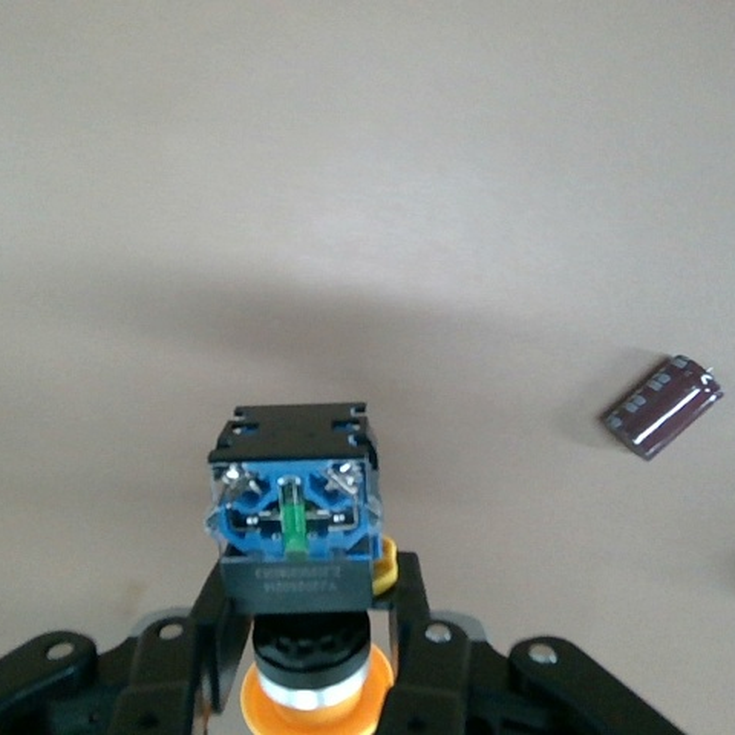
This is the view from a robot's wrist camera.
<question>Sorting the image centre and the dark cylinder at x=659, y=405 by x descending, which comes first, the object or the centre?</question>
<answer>The object</answer>
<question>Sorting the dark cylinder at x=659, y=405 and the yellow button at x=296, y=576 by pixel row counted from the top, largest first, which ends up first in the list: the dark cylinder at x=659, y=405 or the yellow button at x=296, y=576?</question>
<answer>The yellow button</answer>
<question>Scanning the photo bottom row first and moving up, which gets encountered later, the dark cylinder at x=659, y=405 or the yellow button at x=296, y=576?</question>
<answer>The dark cylinder</answer>
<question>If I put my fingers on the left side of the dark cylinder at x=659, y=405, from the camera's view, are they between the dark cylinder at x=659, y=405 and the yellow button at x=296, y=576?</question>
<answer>Yes</answer>
